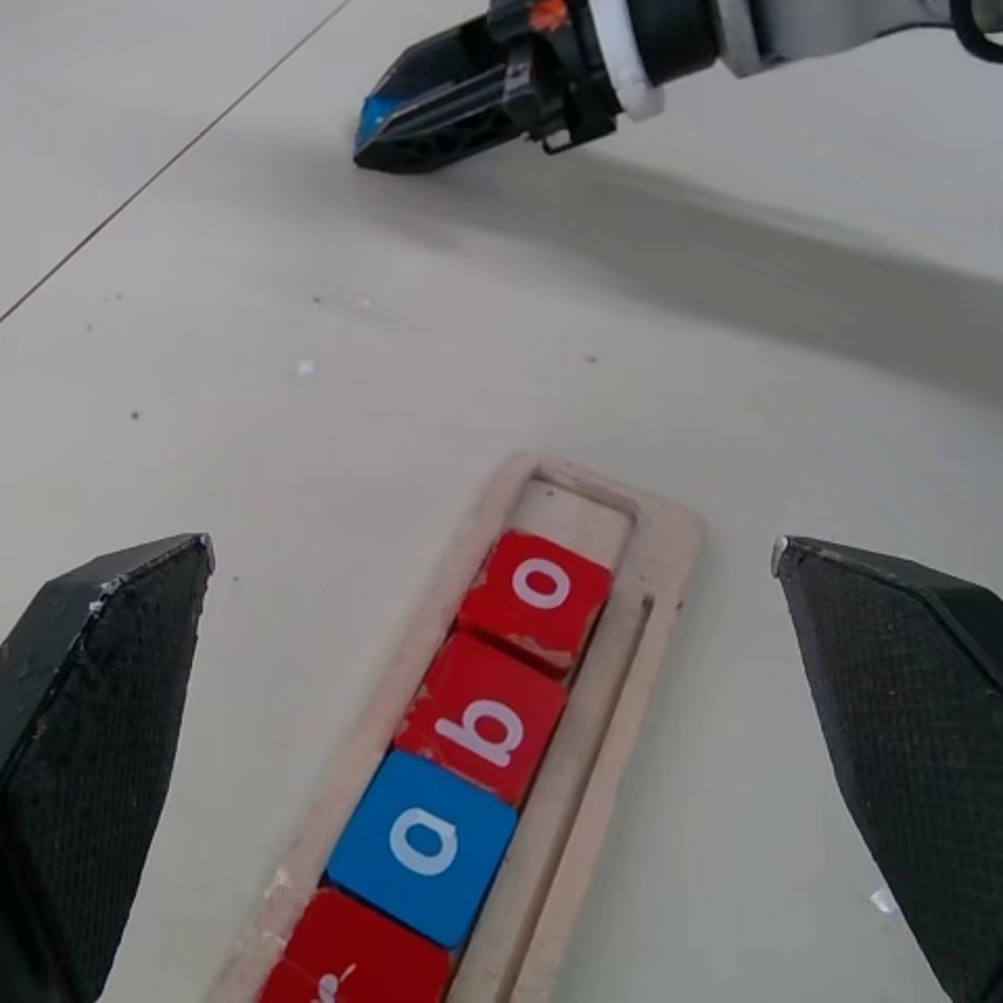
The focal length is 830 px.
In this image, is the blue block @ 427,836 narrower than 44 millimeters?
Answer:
yes
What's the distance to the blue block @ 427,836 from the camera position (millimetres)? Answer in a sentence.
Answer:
I'd estimate 170 millimeters.
